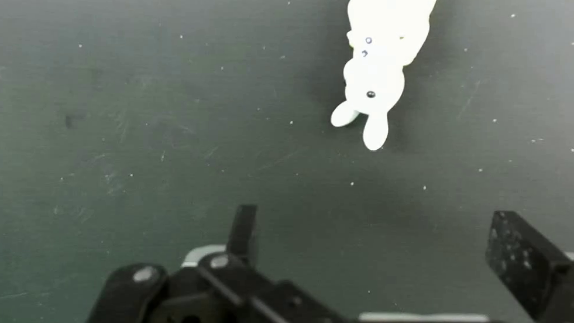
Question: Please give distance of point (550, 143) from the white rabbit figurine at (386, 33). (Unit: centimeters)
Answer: Roughly 12.7 cm

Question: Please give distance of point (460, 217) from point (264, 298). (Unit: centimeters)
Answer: Roughly 22.7 cm

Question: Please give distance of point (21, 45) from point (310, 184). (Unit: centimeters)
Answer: Roughly 20.4 cm

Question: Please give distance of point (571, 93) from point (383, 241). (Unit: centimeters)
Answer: Roughly 14.5 cm

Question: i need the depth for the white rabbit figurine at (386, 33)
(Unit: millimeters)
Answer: Roughly 215 mm

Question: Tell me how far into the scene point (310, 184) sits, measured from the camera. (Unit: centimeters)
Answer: Roughly 28.9 cm

